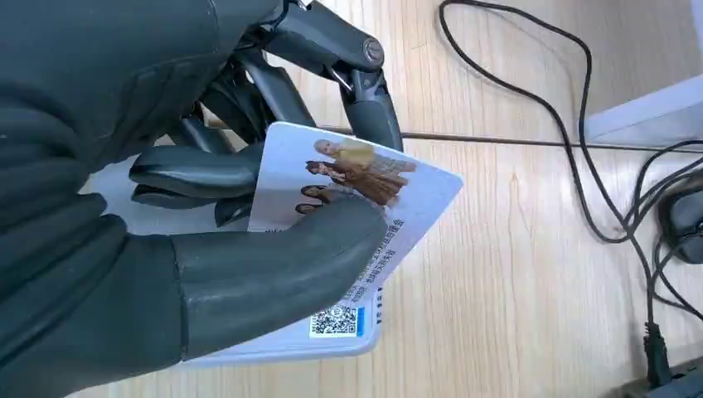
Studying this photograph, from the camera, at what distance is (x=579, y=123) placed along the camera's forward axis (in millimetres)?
324

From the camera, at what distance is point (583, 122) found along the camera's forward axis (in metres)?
0.324

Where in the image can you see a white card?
(366, 177)
